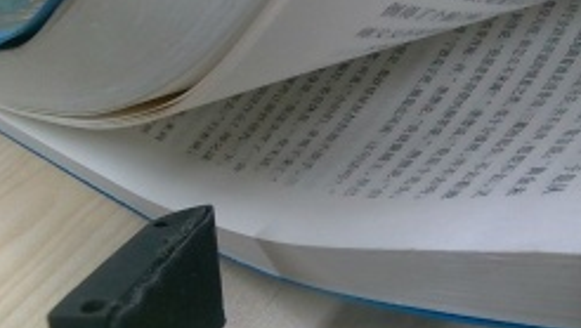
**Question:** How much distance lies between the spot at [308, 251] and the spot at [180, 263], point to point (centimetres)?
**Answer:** 2.6cm.

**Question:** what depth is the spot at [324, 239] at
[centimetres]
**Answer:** 9.5cm.

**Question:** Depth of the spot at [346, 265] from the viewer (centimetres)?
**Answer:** 9.3cm.

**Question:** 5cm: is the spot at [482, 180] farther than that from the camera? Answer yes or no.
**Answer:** Yes.

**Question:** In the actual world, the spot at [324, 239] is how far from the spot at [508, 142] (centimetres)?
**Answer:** 3.9cm.

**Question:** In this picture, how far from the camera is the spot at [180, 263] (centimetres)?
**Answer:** 8.1cm.

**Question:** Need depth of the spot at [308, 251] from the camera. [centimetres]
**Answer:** 9.7cm.

